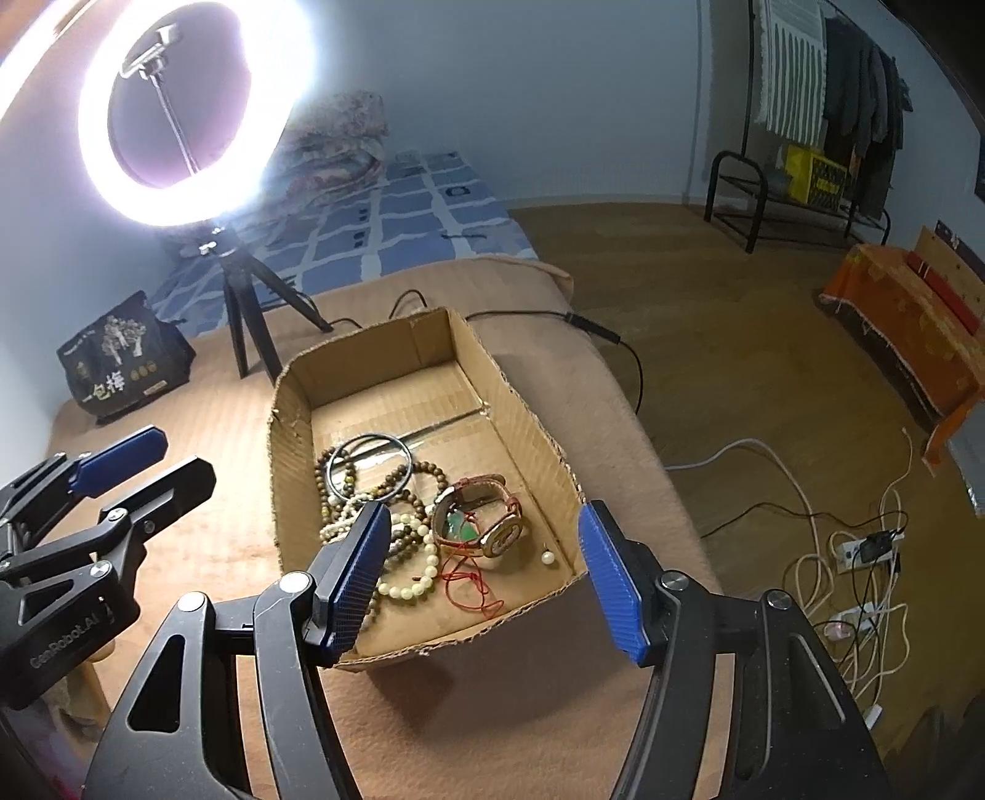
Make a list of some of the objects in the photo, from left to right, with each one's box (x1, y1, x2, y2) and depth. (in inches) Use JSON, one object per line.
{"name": "cardboard box", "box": [268, 309, 586, 668], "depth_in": 13.8}
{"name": "wristwatch", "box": [431, 474, 528, 558], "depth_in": 10.2}
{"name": "red string bracelet", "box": [438, 549, 505, 620], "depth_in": 8.4}
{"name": "green jade pendant", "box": [444, 510, 479, 542], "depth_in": 9.7}
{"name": "black metal clothes rack", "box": [704, 0, 891, 254], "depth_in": 51.9}

